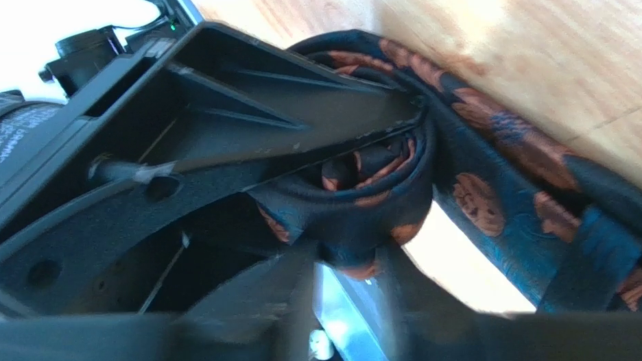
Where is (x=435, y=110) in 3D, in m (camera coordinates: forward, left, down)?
(0.129, -0.034, -0.021)

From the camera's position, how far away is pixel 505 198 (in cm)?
11.6

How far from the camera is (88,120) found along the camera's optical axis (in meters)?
0.13

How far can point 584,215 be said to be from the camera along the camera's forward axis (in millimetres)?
96

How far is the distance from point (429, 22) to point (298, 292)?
0.08 meters

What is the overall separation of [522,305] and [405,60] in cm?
9.5

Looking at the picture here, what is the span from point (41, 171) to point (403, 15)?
0.352ft

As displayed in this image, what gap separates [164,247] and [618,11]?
148 mm

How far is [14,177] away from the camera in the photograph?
0.11 m

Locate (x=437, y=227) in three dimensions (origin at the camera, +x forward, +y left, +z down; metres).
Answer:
(0.187, -0.050, 0.020)

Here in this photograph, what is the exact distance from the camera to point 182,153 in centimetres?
13.1

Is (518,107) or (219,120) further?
(219,120)

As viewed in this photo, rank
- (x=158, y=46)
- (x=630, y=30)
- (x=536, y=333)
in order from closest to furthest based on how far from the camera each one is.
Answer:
(x=536, y=333) < (x=630, y=30) < (x=158, y=46)

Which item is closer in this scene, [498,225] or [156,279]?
[498,225]

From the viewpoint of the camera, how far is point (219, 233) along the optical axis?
0.17 meters

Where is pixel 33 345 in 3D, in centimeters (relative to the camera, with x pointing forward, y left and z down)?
(3.5, 2.2, 1.3)

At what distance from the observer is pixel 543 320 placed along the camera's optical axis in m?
0.03

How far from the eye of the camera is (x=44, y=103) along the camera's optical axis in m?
0.17

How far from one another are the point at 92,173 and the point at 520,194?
11.1 centimetres

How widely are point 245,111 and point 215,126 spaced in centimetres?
1.0

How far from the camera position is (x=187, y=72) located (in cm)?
13.9

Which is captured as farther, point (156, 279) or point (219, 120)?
point (156, 279)

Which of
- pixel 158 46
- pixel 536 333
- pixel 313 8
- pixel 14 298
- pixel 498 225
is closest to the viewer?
pixel 536 333
